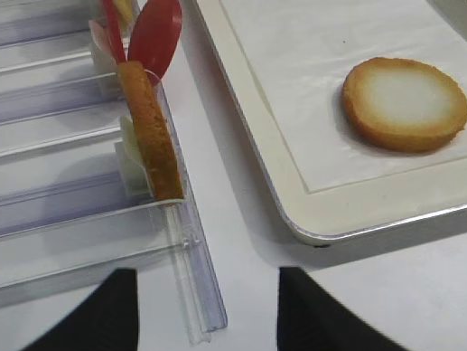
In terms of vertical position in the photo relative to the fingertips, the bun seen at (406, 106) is further up.
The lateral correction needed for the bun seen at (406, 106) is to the right.
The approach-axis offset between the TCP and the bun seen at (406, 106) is 9.9 inches.
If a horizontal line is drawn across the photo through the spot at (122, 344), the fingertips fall above it.
